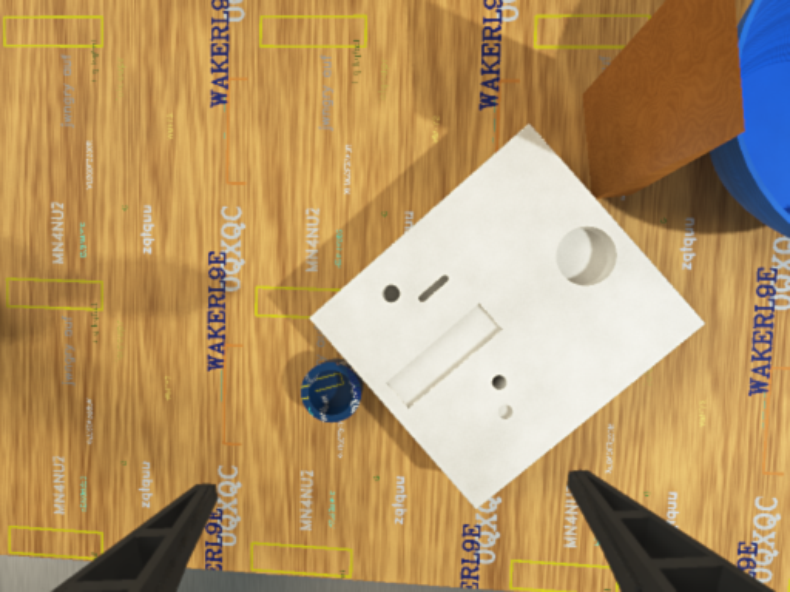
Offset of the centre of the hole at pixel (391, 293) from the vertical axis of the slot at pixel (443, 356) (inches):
1.8 in
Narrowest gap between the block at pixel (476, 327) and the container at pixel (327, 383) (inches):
0.3 in
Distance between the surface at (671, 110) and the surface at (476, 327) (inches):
5.4 in
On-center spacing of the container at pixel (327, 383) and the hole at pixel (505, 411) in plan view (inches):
4.1 in
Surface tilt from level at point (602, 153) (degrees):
90 deg
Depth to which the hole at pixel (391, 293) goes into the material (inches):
0.6 in
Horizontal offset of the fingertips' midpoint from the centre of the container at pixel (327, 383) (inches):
2.1 in
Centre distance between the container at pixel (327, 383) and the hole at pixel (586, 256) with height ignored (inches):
6.6 in
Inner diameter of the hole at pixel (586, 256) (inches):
1.3 in
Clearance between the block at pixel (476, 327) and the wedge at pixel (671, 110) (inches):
0.6 in
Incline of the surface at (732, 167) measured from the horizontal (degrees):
72 deg
